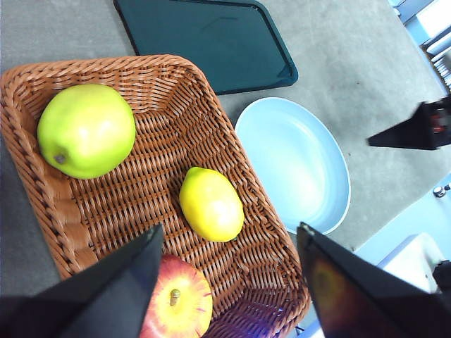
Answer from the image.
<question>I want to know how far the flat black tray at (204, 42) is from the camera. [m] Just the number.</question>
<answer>0.464</answer>
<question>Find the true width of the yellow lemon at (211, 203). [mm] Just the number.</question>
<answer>55</answer>
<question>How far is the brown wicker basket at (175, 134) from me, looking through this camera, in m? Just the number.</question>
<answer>0.372</answer>
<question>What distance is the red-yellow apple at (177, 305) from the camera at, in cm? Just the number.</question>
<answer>23.2</answer>
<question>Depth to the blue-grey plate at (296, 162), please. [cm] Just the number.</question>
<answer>46.8</answer>
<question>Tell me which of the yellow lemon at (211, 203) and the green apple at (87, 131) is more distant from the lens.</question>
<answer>yellow lemon</answer>
